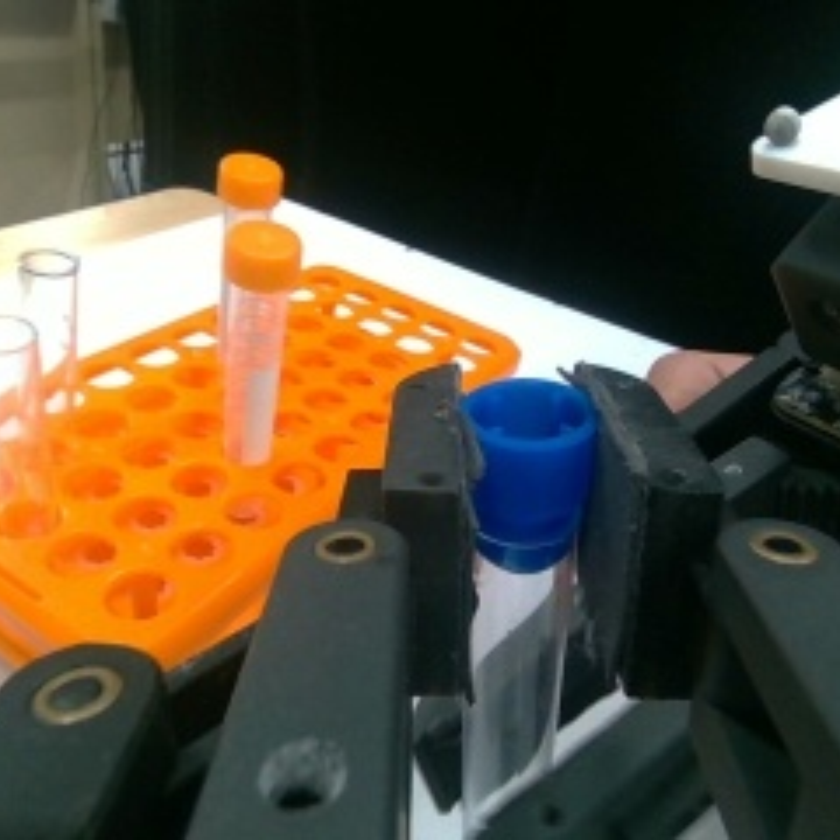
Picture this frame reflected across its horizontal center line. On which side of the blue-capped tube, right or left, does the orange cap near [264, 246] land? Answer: left
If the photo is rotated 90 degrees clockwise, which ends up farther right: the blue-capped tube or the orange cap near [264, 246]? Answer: the orange cap
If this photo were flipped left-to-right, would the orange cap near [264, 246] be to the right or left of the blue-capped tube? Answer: right
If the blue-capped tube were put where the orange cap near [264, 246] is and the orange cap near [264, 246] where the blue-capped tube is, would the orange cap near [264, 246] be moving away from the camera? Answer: no
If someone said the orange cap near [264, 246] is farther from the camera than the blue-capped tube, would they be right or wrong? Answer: right
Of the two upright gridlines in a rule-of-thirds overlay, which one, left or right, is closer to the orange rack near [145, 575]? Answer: left
